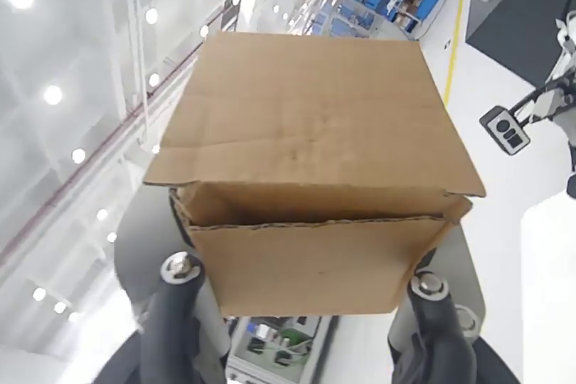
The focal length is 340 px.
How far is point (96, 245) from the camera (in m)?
7.492
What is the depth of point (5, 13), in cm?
491.9
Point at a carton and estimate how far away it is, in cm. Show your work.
Position in the image: (305, 160)
Endpoints: (145, 174), (478, 174)
Apparent size = 478 - 145 = 333 px
Actual size ~ 8.6 cm
Distance = focal length * actual size / apparent size = 340 * 8.6 / 333 = 8.8 cm
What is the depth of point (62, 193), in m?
6.535
